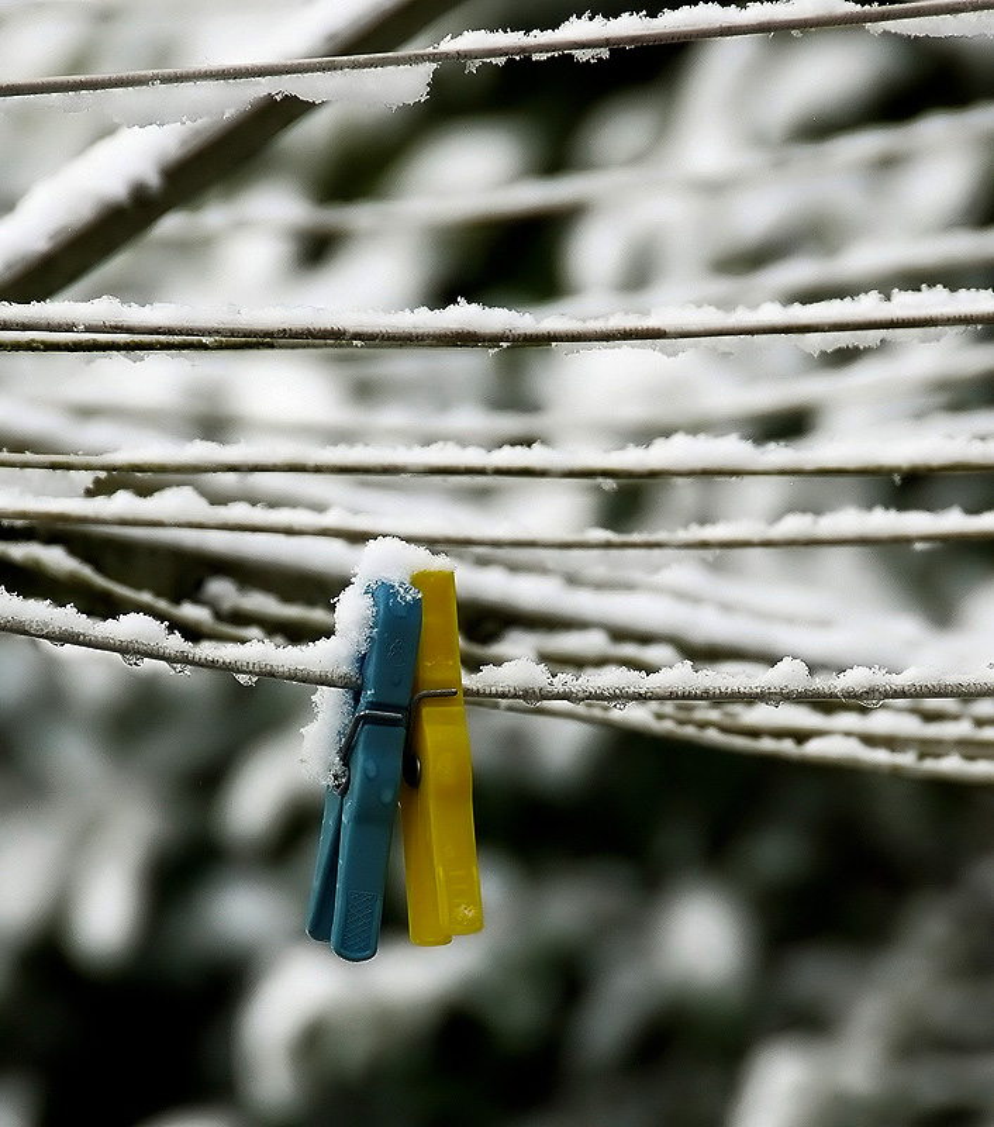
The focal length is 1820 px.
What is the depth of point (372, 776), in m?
0.349
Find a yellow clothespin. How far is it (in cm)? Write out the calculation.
Pixel: (439, 779)
Edge pixels: (437, 571), (442, 943)
Size in pixels = √((442 − 437)² + (943 − 571)²) = 372 px
Actual size ≈ 7.2 cm
Distance from the camera = focal length × actual size / size in pixels = 1820 × 7.2 / 372 = 35.2 cm
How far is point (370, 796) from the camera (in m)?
0.350
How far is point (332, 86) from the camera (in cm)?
38.1
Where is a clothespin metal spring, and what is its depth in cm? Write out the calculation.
Pixel: (409, 745)
Edge pixels: (406, 782), (430, 689)
Size in pixels = √((430 − 406)² + (782 − 689)²) = 96 px
Actual size ≈ 1.9 cm
Distance from the camera = focal length × actual size / size in pixels = 1820 × 1.9 / 96 = 36.0 cm
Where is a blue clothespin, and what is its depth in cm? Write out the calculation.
Pixel: (366, 785)
Edge pixels: (338, 954), (403, 585)
Size in pixels = √((403 − 338)² + (954 − 585)²) = 375 px
Actual size ≈ 7.2 cm
Distance from the camera = focal length × actual size / size in pixels = 1820 × 7.2 / 375 = 34.9 cm
